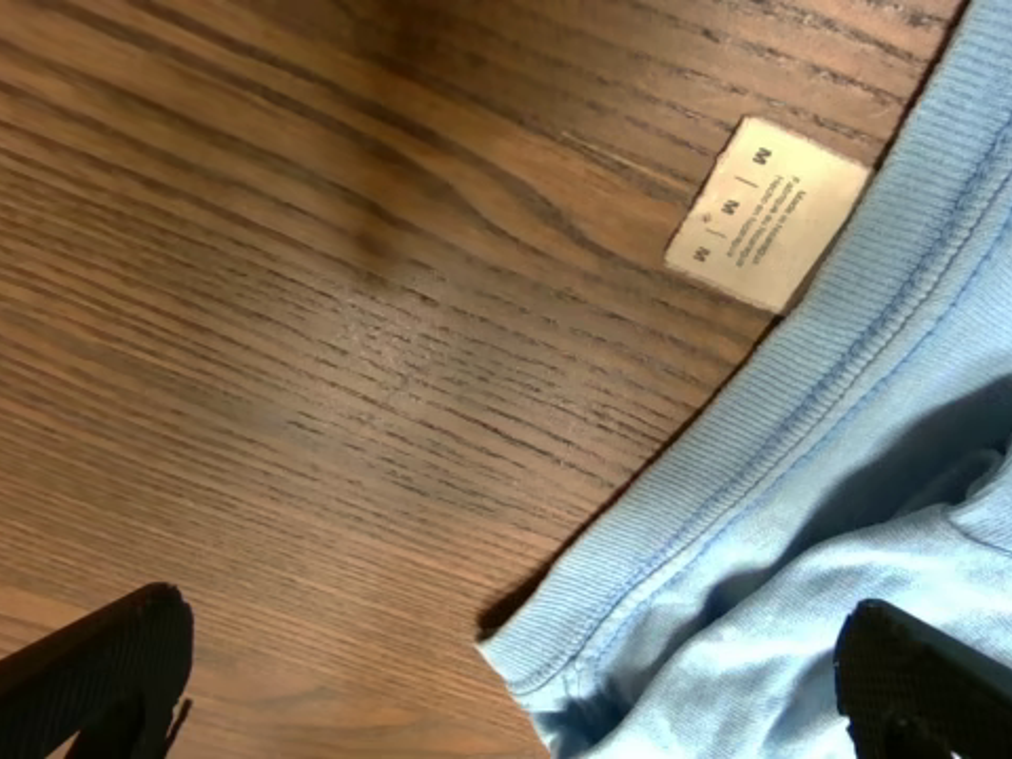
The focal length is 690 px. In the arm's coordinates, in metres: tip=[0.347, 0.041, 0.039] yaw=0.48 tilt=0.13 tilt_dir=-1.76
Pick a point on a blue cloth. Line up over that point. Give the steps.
Blue cloth: at (930, 462)
Going straight down, the gripper lands at: (535, 424)
Offset right in the image ≈ 0.078 m
Offset up in the image ≈ -0.004 m
Image right, in the arm's axes = (cos(yaw), sin(yaw)) = (cos(0.48), sin(0.48)) = (0.887, 0.462)
Image up, in the arm's axes = (-sin(yaw), cos(yaw)) = (-0.462, 0.887)
Move = offset right × image right + offset up × image up = 0.078 × (0.887, 0.462) + (-0.004) × (-0.462, 0.887) = (0.071, 0.032) m
Target = tip + move = (0.347, 0.041) + (0.071, 0.032) = (0.418, 0.073) m
Distance to move = √(0.071² + 0.032²) = 0.078 m
Already lined up (within 0.02 m)? 0.078 ≥ 0.02, so no
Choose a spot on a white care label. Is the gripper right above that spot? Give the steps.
White care label: at (776, 201)
Going straight down, the gripper lands at: (535, 424)
Offset right in the image ≈ 0.037 m
Offset up in the image ≈ 0.046 m
Image right, in the arm's axes = (cos(yaw), sin(yaw)) = (cos(0.48), sin(0.48)) = (0.887, 0.462)
Image up, in the arm's axes = (-sin(yaw), cos(yaw)) = (-0.462, 0.887)
Move = offset right × image right + offset up × image up = 0.037 × (0.887, 0.462) + 0.046 × (-0.462, 0.887) = (0.012, 0.058) m
Target = tip + move = (0.347, 0.041) + (0.012, 0.058) = (0.359, 0.099) m
Distance to move = √(0.012² + 0.058²) = 0.059 m
Lined up (within 0.02 m)? 0.059 ≥ 0.02, so no
